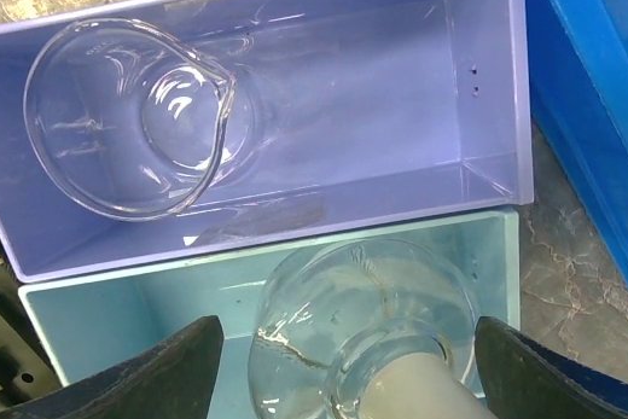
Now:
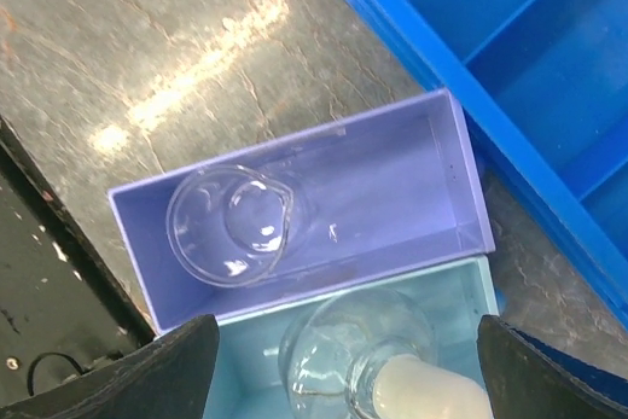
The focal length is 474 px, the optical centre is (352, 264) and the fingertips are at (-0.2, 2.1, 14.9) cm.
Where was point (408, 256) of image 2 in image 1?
[400, 198]
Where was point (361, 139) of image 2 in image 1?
[347, 18]
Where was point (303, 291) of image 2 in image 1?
[245, 235]
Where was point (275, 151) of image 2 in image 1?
[216, 17]
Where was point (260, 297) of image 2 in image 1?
[181, 239]
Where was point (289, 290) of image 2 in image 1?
[223, 231]
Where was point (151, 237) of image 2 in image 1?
[2, 128]
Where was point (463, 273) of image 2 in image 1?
[474, 230]
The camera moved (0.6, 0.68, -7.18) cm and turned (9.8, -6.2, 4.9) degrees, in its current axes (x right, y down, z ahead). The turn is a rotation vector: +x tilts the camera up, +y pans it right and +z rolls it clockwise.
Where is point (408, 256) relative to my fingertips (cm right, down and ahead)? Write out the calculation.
Same point in image 1: (400, 198)
Lens distortion: small
With the camera's turn undone = (400, 198) rotated by (-9.8, 6.2, -4.9) degrees = (449, 273)
Disparity in x = 449 - 408 = 41 px
Pixels from centre = 449 - 352 = 97 px
Depth = (focal length * move right - pixels from centre * move ahead) / disparity = (474 * 0.6 - 97 * (-7.18)) / 41 = (284.4 - (-696.46)) / 41 = 980.86 / 41 = 23.9 cm
Right of the camera = (x - centre x) * depth / focal length = (408 - 352) * 23.9 / 474 = 2.8 cm
Down from the camera = (y - centre y) * depth / focal length = (256 - 264) * 23.9 / 474 = -0.4 cm
Offset = (right, down, depth) - fingertips = (2.8, -0.4, 23.9) - (-0.2, 2.1, 14.9) = (3.0, -2.5, 9.0) cm
Would closing now pinch that exact spot? no
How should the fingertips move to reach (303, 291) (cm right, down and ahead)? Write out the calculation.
Same point in image 1: (245, 235)
Lens distortion: small
With the camera's turn undone = (245, 235) rotated by (-9.8, 6.2, -4.9) degrees = (299, 323)
Disparity in y = 323 - 291 = 32 px
Pixels from centre = 323 - 264 = 59 px
Depth = (focal length * move down - pixels from centre * move ahead) / disparity = (474 * 0.68 - 59 * (-7.18)) / 32 = (322.32 - (-423.62)) / 32 = 745.94 / 32 = 23.3 cm
Right of the camera = (x - centre x) * depth / focal length = (303 - 352) * 23.3 / 474 = -2.4 cm
Down from the camera = (y - centre y) * depth / focal length = (291 - 264) * 23.3 / 474 = 1.3 cm
Offset = (right, down, depth) - fingertips = (-2.4, 1.3, 23.3) - (-0.2, 2.1, 14.9) = (-2.2, -0.8, 8.4) cm
Would closing now pinch that exact spot? no
